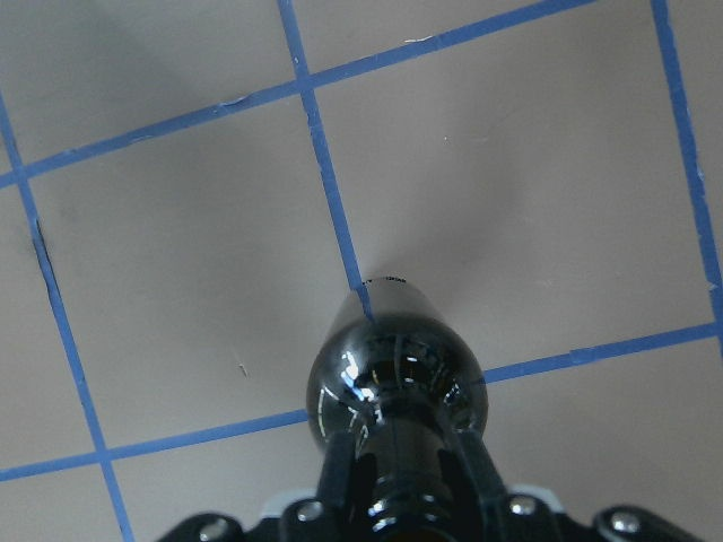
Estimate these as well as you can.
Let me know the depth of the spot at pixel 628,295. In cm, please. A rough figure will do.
approx. 36cm
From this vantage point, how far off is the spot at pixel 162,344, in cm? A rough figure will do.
approx. 41cm
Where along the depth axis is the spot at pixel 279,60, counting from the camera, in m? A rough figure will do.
approx. 0.38m
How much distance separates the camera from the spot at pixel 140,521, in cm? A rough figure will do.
approx. 43cm
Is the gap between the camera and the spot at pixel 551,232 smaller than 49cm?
yep
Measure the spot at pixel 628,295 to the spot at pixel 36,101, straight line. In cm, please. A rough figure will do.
approx. 47cm
